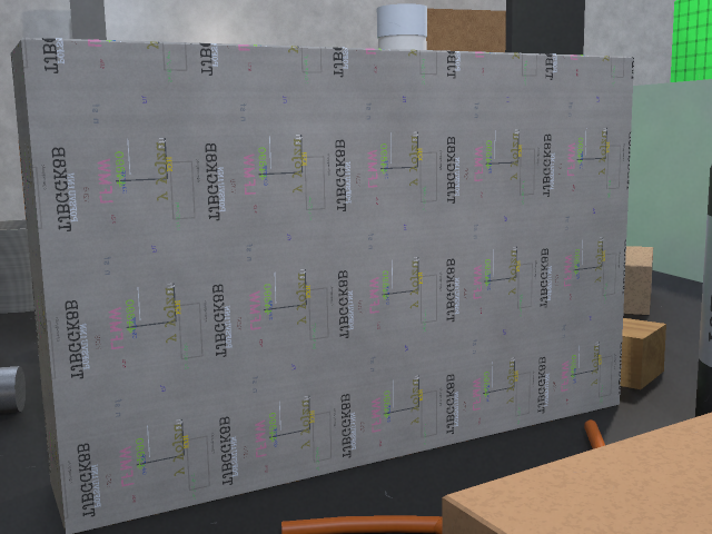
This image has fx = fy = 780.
the spot at pixel (510, 488) z distance from camera ... 8.0 inches.
the spot at pixel (640, 498)-the spot at pixel (488, 56) closer to camera ... The spot at pixel (640, 498).
the box seen at (310, 257) depth (from camera) ... 13.8 inches.
distance from camera to the spot at pixel (313, 233) ... 13.7 inches.
